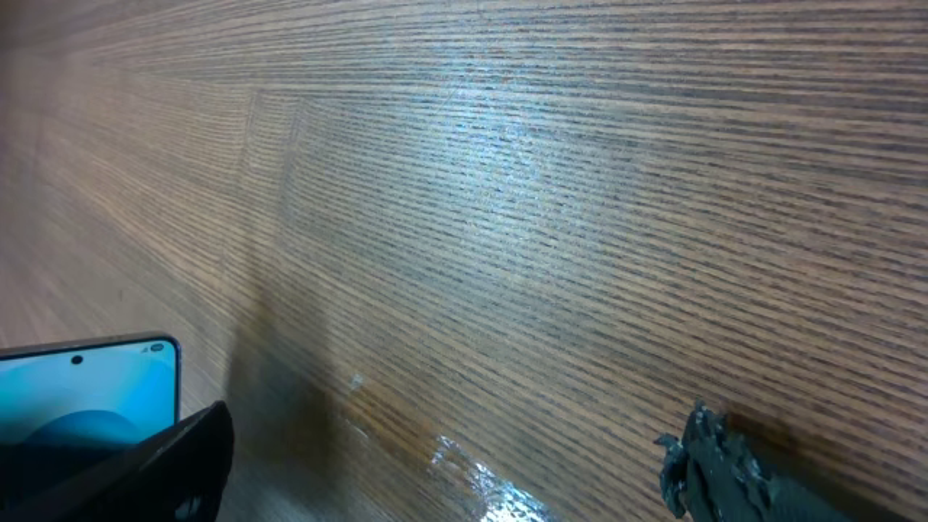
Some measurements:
Work out how far the phone is from the camera's viewpoint.
Options: 148 millimetres | 71 millimetres | 34 millimetres
148 millimetres
What's the lateral misalignment of the phone relative to the jaws?
Options: right: 118 millimetres | left: 118 millimetres
left: 118 millimetres
